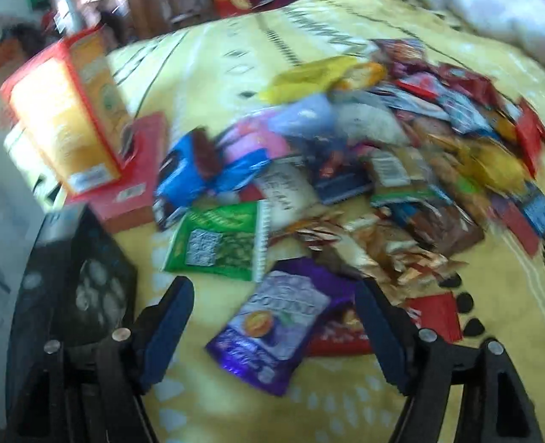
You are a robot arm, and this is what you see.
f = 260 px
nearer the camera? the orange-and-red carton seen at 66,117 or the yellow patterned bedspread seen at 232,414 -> Pretty sure it's the yellow patterned bedspread.
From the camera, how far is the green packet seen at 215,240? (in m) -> Around 0.167 m.
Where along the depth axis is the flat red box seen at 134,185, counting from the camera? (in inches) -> 8.2 in from the camera.
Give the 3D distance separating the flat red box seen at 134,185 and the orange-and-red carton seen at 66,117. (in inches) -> Roughly 3.6 in.
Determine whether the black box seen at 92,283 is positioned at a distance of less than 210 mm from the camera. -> Yes
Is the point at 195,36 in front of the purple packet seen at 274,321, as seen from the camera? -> No
